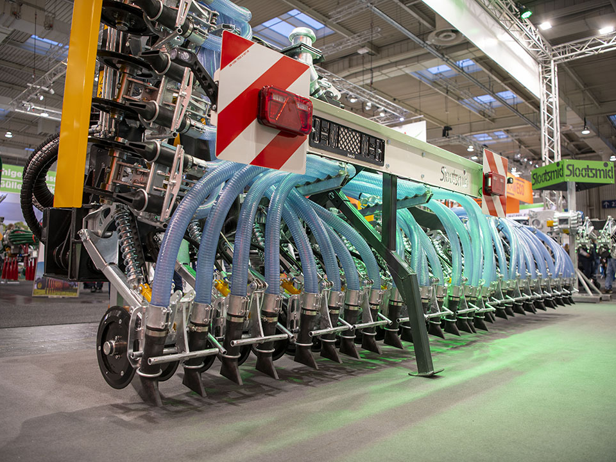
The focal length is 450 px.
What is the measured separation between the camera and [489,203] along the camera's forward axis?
3.49 m

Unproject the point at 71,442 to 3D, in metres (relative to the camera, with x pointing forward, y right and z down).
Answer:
(1.62, -0.85, 0.76)

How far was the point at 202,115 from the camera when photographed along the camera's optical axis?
7.48 feet

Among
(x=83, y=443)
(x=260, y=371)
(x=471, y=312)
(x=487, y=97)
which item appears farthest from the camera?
(x=487, y=97)

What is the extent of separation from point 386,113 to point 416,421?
12690mm

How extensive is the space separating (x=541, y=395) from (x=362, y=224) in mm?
1327

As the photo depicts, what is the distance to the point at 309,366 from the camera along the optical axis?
2.57m

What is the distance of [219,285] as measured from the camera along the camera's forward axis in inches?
96.5

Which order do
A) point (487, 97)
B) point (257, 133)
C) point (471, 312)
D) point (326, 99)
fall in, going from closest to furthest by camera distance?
1. point (257, 133)
2. point (326, 99)
3. point (471, 312)
4. point (487, 97)

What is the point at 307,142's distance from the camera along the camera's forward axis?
2150mm

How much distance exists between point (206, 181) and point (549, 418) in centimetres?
185

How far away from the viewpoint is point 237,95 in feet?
6.20

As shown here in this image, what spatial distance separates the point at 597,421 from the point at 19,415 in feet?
7.97

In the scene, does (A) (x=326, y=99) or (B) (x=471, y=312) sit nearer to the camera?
(A) (x=326, y=99)

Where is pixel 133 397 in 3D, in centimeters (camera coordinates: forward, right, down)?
(218, -84, 80)

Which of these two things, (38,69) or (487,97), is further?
(487,97)

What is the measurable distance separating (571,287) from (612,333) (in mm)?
2075

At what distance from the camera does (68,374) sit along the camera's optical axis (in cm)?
260

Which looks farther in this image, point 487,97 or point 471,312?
point 487,97

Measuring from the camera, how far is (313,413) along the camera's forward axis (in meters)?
1.97

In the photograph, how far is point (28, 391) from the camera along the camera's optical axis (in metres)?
2.25

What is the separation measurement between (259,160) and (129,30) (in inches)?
37.1

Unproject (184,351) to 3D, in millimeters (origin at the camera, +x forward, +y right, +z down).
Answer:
(2029, -556, 544)
